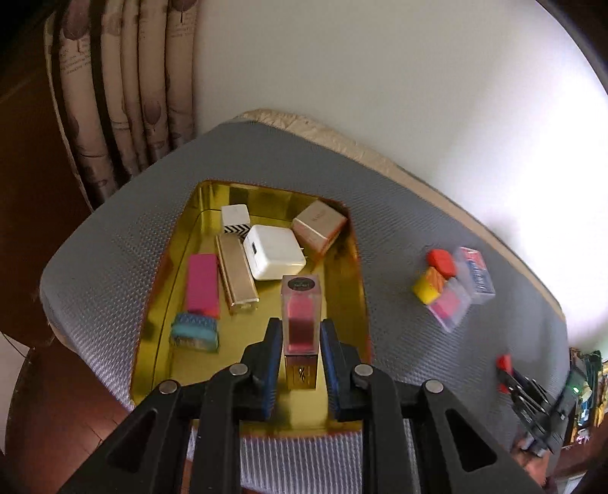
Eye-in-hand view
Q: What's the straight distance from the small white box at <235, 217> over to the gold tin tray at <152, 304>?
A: Approximately 13.3 centimeters.
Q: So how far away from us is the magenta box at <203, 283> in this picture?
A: Close to 21.5 centimeters.
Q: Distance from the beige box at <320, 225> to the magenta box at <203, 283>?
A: Roughly 13.9 centimeters.
